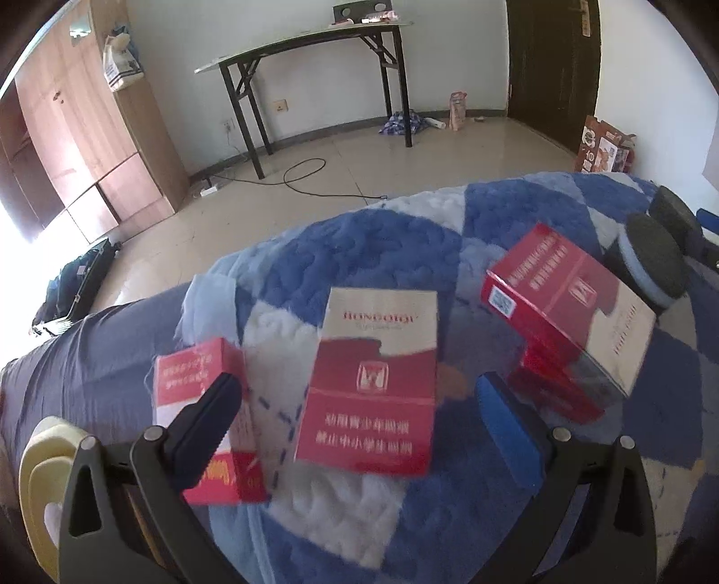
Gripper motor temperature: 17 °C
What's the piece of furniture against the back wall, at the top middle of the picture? It's a table with dark folding-style legs.
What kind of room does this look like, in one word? Bedroom
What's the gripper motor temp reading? The gripper motor temperature reads 17 °C.
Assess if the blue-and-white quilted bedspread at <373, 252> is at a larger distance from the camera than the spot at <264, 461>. Yes.
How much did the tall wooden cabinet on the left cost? I can't tell its price from a photo.
